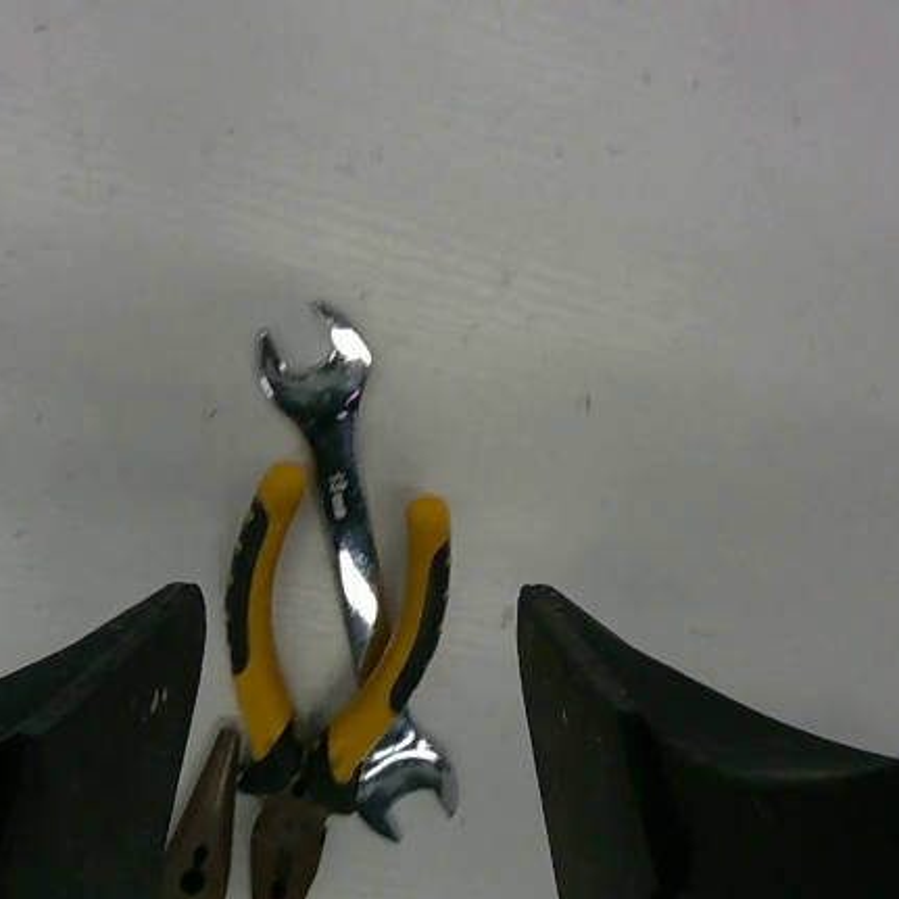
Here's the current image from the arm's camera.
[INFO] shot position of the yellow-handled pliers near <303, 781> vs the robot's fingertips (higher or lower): lower
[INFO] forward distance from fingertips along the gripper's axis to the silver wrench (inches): 3.0
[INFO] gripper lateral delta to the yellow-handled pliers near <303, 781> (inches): 0.7 left
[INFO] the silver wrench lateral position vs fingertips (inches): 0.4 left
